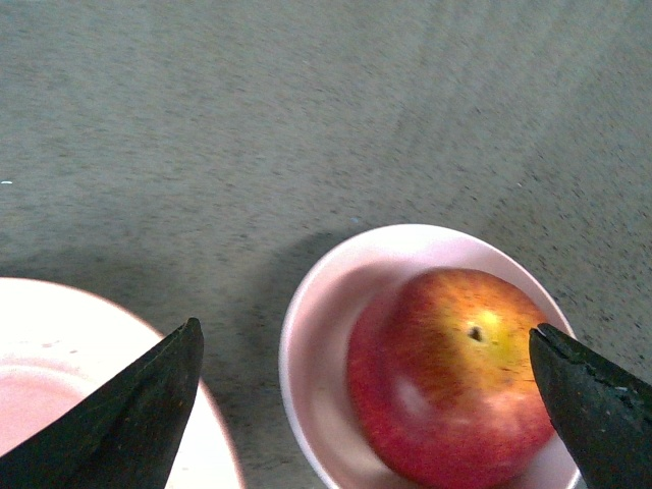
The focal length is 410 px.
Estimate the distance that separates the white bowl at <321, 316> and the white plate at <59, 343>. They're about 11.8 cm apart.
